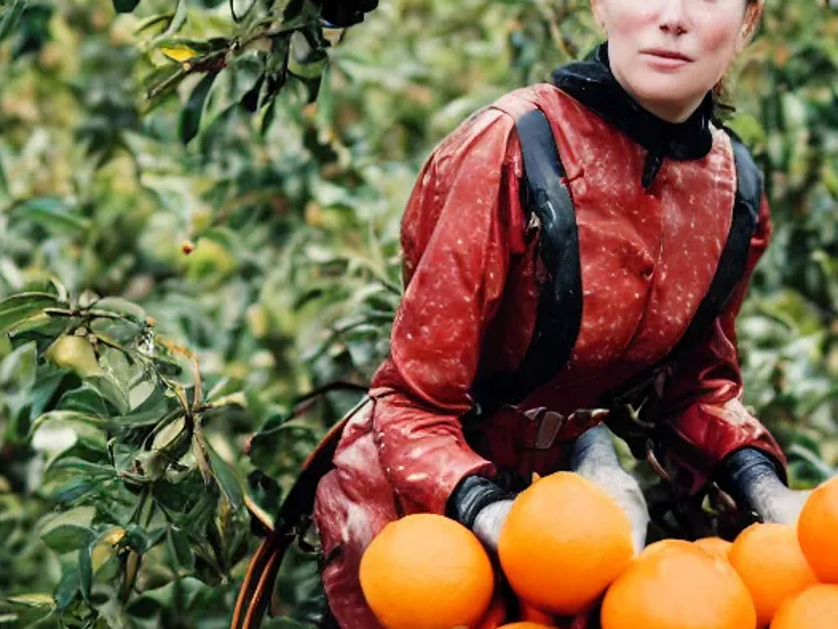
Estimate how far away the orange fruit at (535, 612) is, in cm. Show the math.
Opposite edges: (519, 607), (555, 626)
Real size ≈ 3.2 cm
Size in the image = √((555 − 519)² + (626 − 607)²) = 41 px
Focal length ≈ 1320 px
Depth = focal length × real size / size in the image = 1320 × 3.2 / 41 = 103.0 cm
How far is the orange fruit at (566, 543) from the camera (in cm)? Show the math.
Opposite edges: (608, 495), (520, 600)
Real size ≈ 10.3 cm
Size in the image = √((608 − 520)² + (600 − 495)²) = 137 px
Depth = focal length × real size / size in the image = 1320 × 10.3 / 137 = 99.2 cm
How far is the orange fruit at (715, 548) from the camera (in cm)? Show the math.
Opposite edges: (694, 542), (728, 553)
Real size ≈ 3.1 cm
Size in the image = √((728 − 694)² + (553 − 542)²) = 36 px
Depth = focal length × real size / size in the image = 1320 × 3.1 / 36 = 113.7 cm
